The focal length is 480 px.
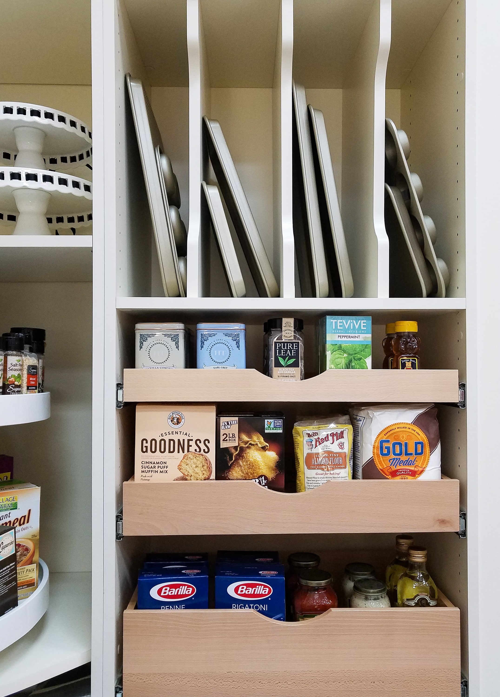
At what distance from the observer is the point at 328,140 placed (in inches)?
48.5

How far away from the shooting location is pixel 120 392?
2.94 ft

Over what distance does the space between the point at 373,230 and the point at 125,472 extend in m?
0.69

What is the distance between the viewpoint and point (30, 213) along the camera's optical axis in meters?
0.96

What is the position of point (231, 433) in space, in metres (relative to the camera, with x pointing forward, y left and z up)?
(0.92, 0.04, -0.16)

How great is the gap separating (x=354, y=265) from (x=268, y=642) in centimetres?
79

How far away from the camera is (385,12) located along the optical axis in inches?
35.8

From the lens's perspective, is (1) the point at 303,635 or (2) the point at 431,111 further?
(2) the point at 431,111

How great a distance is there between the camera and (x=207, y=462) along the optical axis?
0.91m

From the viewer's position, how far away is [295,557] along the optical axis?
3.37ft

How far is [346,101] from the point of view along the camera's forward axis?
1187 millimetres

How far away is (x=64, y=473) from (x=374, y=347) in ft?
2.81

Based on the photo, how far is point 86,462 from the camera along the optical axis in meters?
1.22

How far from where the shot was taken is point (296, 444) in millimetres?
958

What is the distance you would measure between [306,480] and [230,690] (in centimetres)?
40

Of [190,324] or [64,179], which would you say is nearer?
[64,179]

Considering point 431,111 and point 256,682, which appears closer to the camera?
point 256,682

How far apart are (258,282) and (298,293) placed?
0.24m

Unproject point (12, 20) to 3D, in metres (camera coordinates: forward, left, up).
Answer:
(1.01, 0.50, 0.69)

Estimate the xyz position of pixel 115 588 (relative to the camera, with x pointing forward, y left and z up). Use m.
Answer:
(0.87, 0.25, -0.44)

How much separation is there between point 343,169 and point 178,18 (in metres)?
0.50
